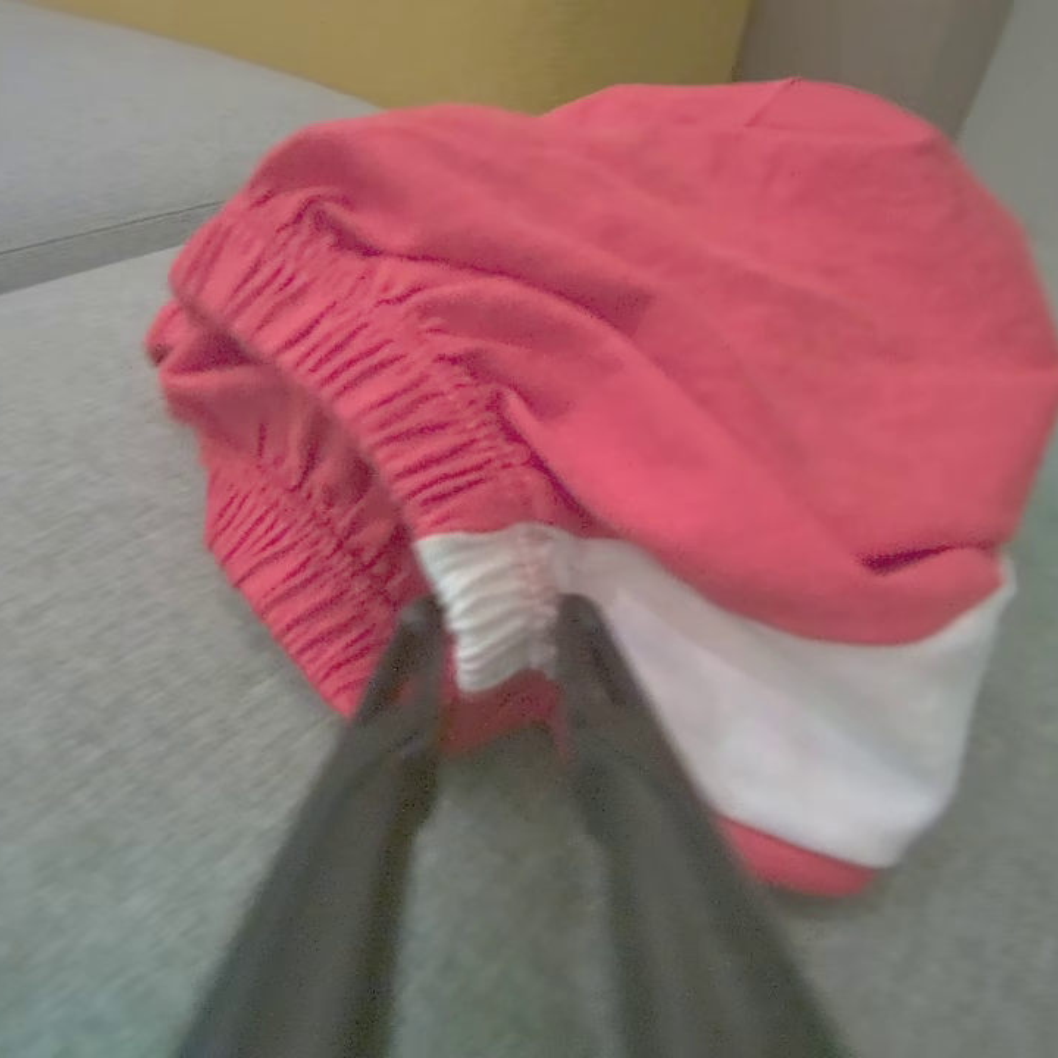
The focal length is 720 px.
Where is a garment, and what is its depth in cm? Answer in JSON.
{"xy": [610, 350], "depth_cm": 10.3}
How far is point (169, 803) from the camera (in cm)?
10.5
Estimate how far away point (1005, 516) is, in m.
0.116
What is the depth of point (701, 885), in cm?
6.2
